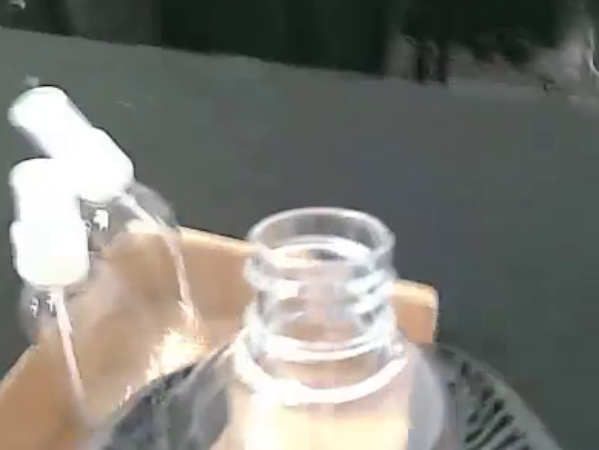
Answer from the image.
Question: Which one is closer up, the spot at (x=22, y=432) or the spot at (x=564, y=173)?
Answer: spot at (x=22, y=432)

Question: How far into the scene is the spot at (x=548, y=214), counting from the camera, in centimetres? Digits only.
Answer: 37

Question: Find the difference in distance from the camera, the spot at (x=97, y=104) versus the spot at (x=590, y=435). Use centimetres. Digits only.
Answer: 18

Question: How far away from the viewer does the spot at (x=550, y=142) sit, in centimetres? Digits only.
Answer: 41

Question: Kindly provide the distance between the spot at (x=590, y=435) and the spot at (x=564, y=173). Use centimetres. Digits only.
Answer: 16

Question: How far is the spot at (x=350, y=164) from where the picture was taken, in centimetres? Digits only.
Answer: 41

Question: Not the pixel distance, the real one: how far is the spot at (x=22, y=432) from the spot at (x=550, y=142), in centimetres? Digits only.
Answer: 32

